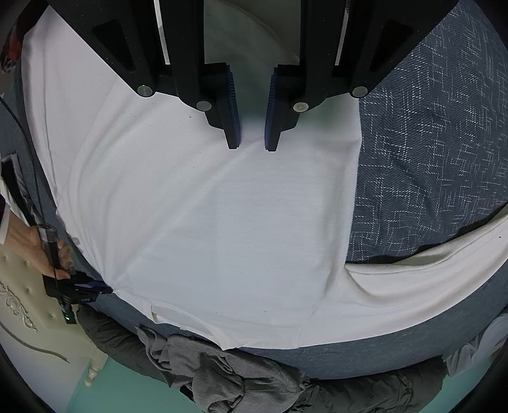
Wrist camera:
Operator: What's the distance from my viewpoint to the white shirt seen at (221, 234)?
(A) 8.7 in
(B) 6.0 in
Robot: B
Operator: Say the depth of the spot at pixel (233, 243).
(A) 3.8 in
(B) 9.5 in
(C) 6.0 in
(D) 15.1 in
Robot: C
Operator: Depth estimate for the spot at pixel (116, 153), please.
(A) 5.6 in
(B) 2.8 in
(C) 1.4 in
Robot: A
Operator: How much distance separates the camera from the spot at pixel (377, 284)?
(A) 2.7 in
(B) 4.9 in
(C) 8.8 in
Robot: B
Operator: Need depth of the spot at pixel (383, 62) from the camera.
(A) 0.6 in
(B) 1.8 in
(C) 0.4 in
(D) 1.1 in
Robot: B
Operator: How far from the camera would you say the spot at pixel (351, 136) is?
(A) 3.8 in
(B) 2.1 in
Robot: A
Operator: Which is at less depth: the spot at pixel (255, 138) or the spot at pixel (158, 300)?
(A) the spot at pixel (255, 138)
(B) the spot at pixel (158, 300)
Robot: A
